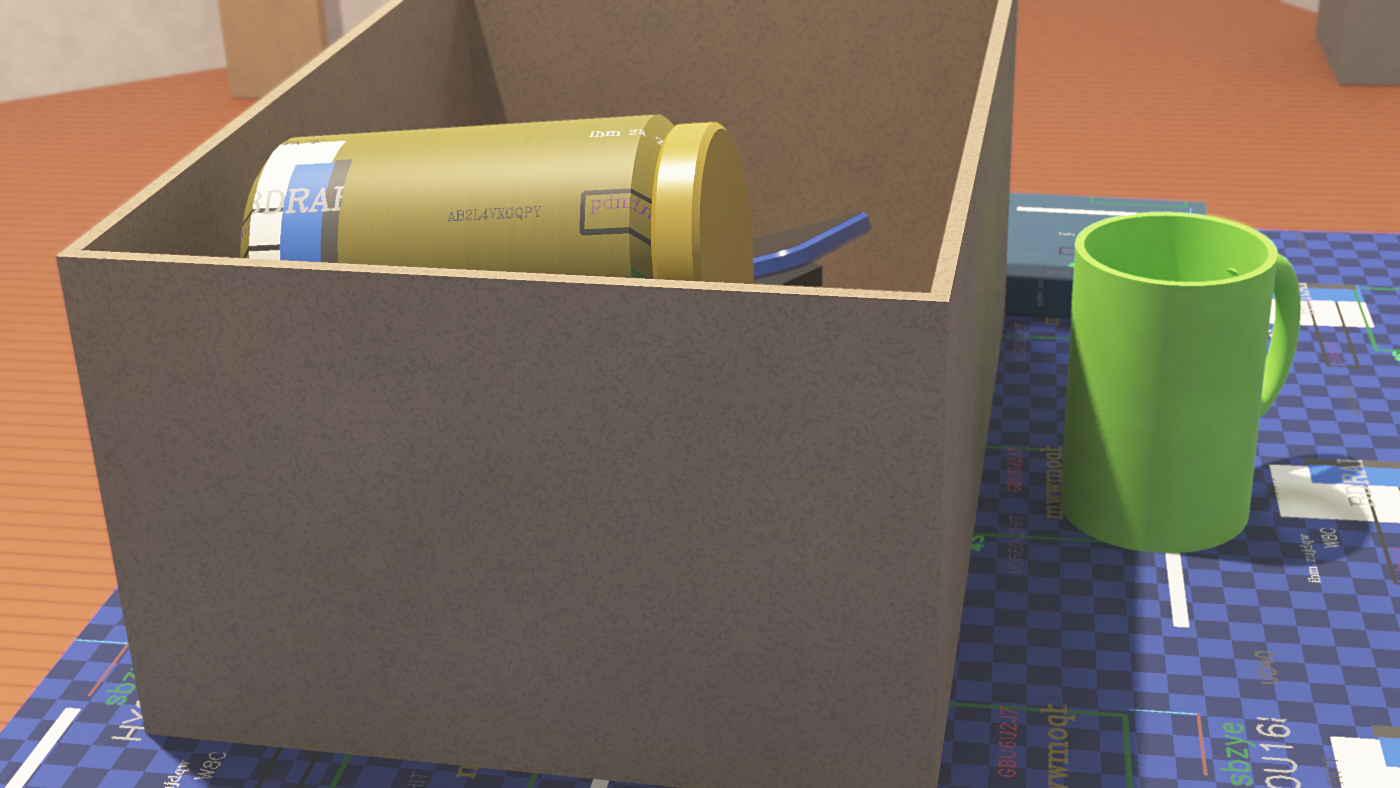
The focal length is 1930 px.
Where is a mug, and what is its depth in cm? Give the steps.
Location: (1171, 377)
Endpoints: (1171, 552), (1192, 214)
Span in pixels = √((1192 − 1171)² + (552 − 214)²) = 339 px
Real span ≈ 12.9 cm
Distance from the camera = focal length × real span / span in pixels = 1930 × 12.9 / 339 = 73.4 cm
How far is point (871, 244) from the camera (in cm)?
91.7
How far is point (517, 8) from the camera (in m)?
0.900
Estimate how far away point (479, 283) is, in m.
0.542
